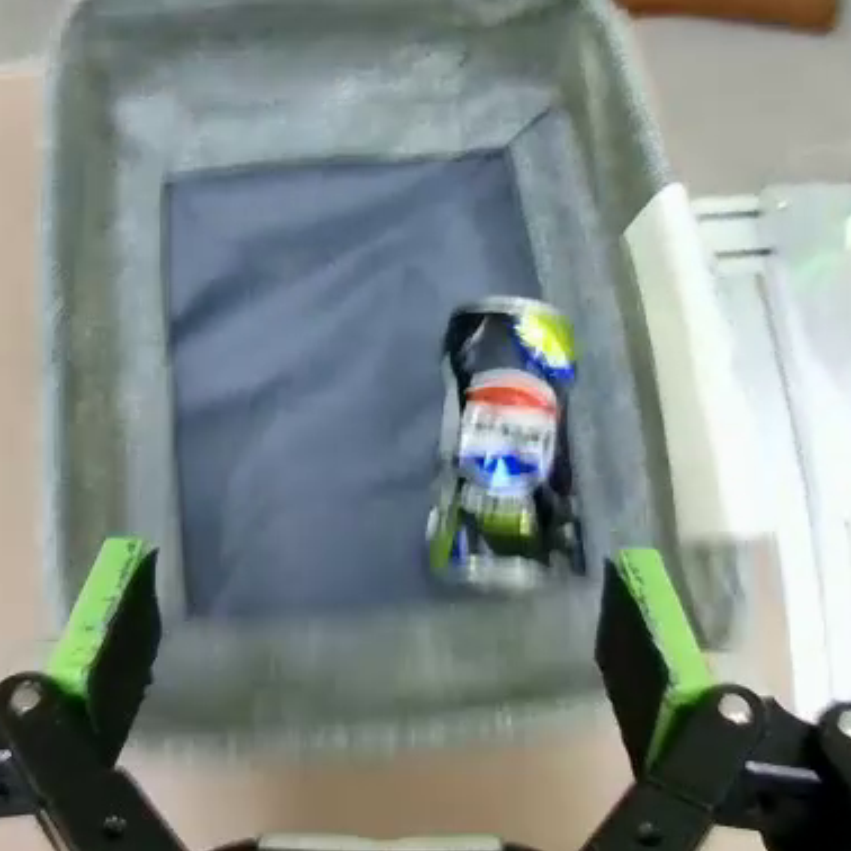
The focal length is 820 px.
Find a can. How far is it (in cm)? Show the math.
Position in the image: (505, 525)
Edges: (506, 298), (506, 588)
Apparent size = 588 - 298 = 290 px
Real size ≈ 10.7 cm
Distance from the camera = focal length × real size / apparent size = 820 × 10.7 / 290 = 30.3 cm
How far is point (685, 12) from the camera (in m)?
1.409
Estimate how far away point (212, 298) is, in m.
0.351
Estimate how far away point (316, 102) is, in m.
0.351
